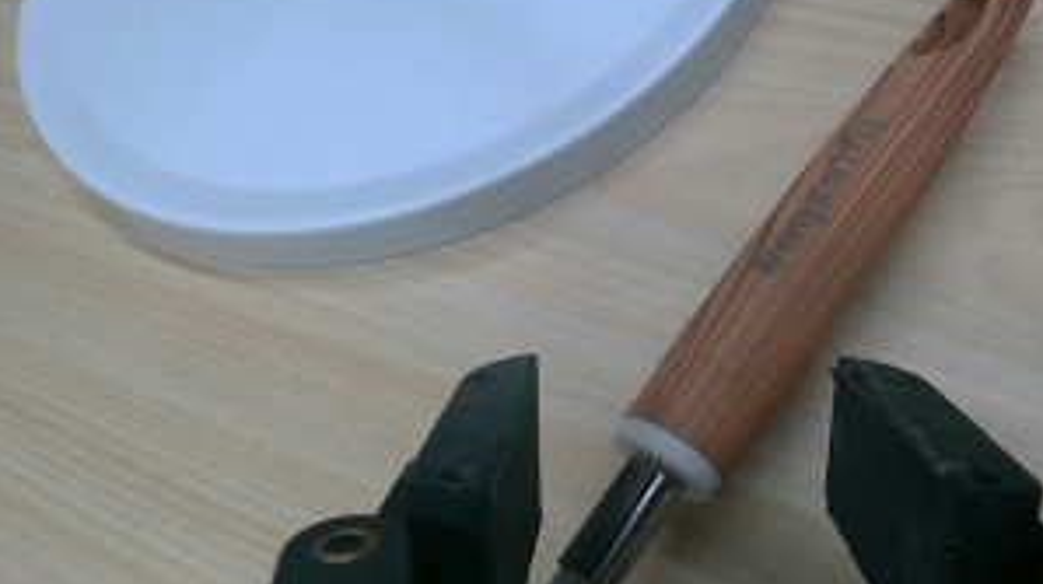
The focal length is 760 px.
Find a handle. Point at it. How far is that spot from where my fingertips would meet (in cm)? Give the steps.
Where the fingertips would meet: pixel (681, 411), depth ≈ 11.2 cm
Handle: pixel (740, 354), depth ≈ 12.1 cm
Ahead = object depth − fingertip depth = 12.1 − 11.2 = 0.9 cm
Right of the fingertips ≈ 1.0 cm
Down from the fingertips ≈ -0.8 cm
Distance = √(ahead² + right² + down²) = √(0.9² + 1.0² + (-0.8)²) = 1.6 cm
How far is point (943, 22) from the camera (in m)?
0.148
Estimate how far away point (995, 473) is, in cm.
7.1
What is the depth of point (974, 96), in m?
0.139
